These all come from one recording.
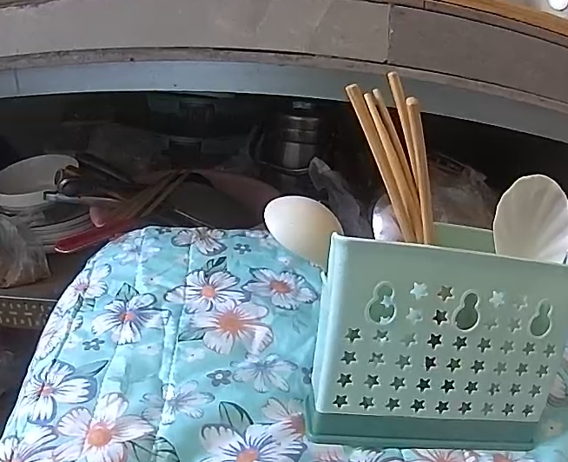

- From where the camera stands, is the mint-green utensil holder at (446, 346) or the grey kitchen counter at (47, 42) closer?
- In the comparison between the mint-green utensil holder at (446, 346) and the grey kitchen counter at (47, 42), the closer to the camera is the mint-green utensil holder.
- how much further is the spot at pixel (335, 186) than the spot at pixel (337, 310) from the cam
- Behind the spot at pixel (337, 310), at a greater camera distance, sits the spot at pixel (335, 186), by 483 millimeters.
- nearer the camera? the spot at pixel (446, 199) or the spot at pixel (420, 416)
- Out of the spot at pixel (446, 199) and the spot at pixel (420, 416), closest to the camera is the spot at pixel (420, 416).
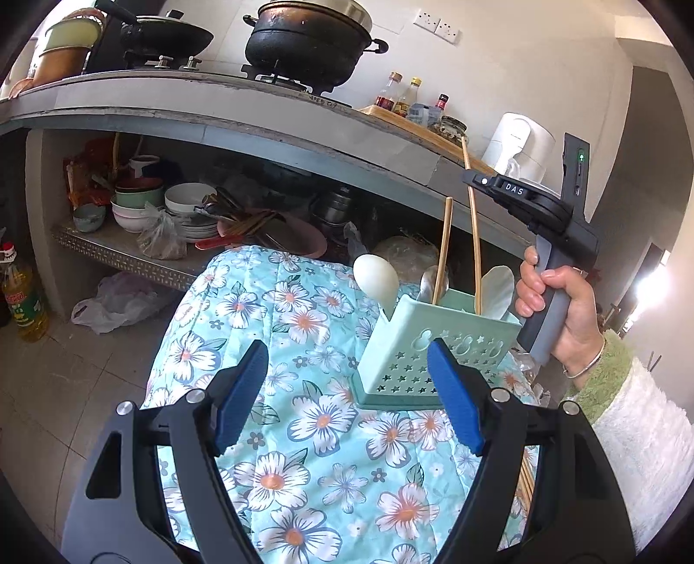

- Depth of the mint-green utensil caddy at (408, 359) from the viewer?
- The mint-green utensil caddy at (408, 359) is at a depth of 261 millimeters.
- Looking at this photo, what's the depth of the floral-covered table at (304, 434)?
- The image puts the floral-covered table at (304, 434) at a depth of 226 millimeters.
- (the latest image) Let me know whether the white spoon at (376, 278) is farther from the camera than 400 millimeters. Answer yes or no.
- No.
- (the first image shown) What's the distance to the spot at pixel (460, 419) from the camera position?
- The z-distance from the camera to the spot at pixel (460, 419) is 354 millimeters.
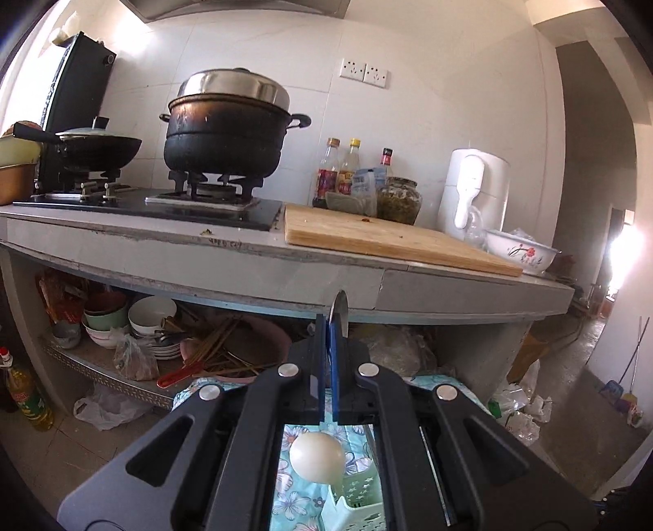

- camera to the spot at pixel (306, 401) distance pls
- The range from the camera to the spot at pixel (306, 401) is 68 millimeters.
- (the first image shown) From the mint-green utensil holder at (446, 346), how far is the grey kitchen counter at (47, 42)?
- Going straight from the mint-green utensil holder at (446, 346) to the grey kitchen counter at (47, 42) covers 434 millimeters.
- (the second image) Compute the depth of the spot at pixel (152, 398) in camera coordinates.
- The range from the camera to the spot at pixel (152, 398) is 195 millimeters.
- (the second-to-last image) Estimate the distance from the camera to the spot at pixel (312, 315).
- The z-distance from the camera to the spot at pixel (312, 315) is 368 millimeters.
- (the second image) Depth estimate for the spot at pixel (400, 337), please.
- The camera sees the spot at pixel (400, 337) at a depth of 245 millimeters.
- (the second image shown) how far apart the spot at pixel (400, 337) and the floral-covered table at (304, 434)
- distance from the spot at pixel (400, 337) to the floral-covered table at (304, 434) is roughly 136 millimeters
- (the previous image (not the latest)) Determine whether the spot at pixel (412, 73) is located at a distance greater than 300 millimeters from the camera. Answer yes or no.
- Yes.
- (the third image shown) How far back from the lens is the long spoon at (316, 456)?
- The long spoon at (316, 456) sits 189 millimeters from the camera.
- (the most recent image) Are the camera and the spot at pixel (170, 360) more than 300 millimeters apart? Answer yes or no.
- Yes.
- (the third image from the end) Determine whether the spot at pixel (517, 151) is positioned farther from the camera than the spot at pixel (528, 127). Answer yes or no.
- Yes.
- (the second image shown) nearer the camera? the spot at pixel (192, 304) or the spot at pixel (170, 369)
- Out of the spot at pixel (192, 304) and the spot at pixel (170, 369), closest to the camera is the spot at pixel (170, 369).
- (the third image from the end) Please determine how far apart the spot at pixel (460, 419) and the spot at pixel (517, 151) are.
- The 3D distance between the spot at pixel (460, 419) and the spot at pixel (517, 151) comes to 763 millimeters.
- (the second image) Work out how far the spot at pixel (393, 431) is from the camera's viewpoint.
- The spot at pixel (393, 431) is at a depth of 261 millimeters.
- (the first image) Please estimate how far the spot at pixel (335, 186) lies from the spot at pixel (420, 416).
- The actual distance between the spot at pixel (335, 186) and the spot at pixel (420, 416) is close to 496 millimeters.
